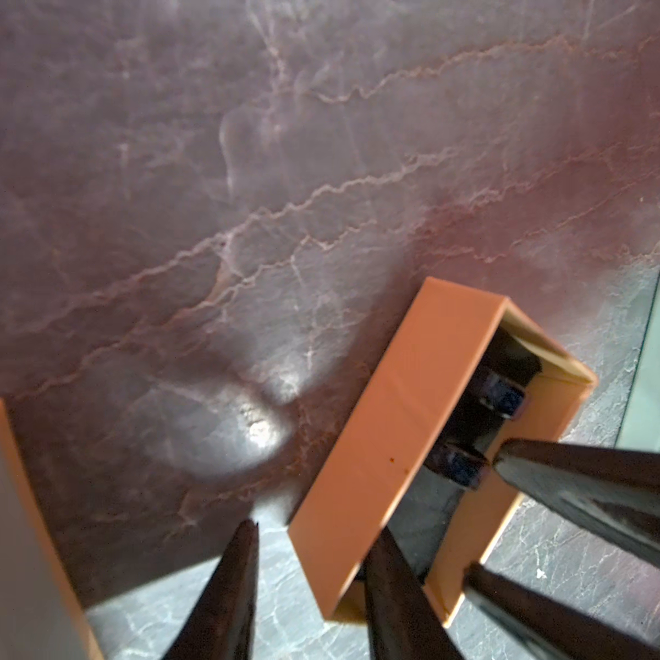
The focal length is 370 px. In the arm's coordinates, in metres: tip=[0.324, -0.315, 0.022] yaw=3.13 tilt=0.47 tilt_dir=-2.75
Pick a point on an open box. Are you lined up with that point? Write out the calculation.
Open box: pixel (386, 412)
Where the gripper would land: (311, 537)
Error right in the picture ≈ 0.018 m
Error up in the picture ≈ 0.031 m
Picture right, in the arm's axes = (cos(yaw), sin(yaw)) = (cos(3.13), sin(3.13)) = (-1.000, 0.012)
Picture up, in the arm's axes = (-sin(yaw), cos(yaw)) = (-0.012, -1.000)
Move = error right * picture right + error up * picture up = 0.018 * (-1.000, 0.012) + 0.031 * (-0.012, -1.000) = (-0.018, -0.031) m
New position = tip + move = (0.324, -0.315) + (-0.018, -0.031) = (0.306, -0.346) m
Length of the move = sqrt((-0.018)^2 + (-0.031)^2) = 0.036 m
Lined up (within 0.02 m)? 0.036 >= 0.02, so no
